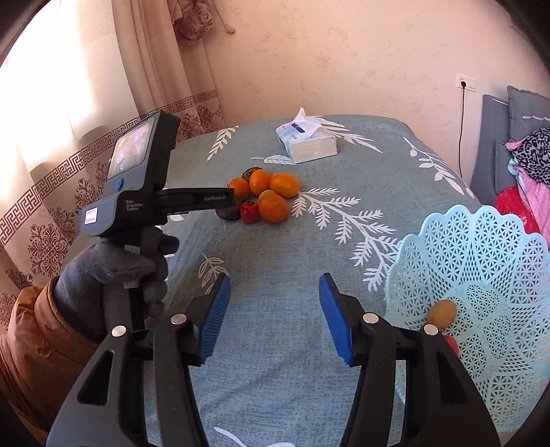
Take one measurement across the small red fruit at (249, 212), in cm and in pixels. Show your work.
Physical size ~ 3.2 cm
Edge pixels: (247, 200), (252, 223)
Size in the image = sqrt((252 - 247)**2 + (223 - 200)**2) = 24 px
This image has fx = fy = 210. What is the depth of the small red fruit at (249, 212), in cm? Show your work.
Depth = focal length * physical size / size in the image = 210 * 3.2 / 24 = 28.0 cm
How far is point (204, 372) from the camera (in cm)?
14.4
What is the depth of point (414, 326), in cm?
13.1
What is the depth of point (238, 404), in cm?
11.9
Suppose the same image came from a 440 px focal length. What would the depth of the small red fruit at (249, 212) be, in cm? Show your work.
Depth = focal length * physical size / size in the image = 440 * 3.2 / 24 = 58.7 cm
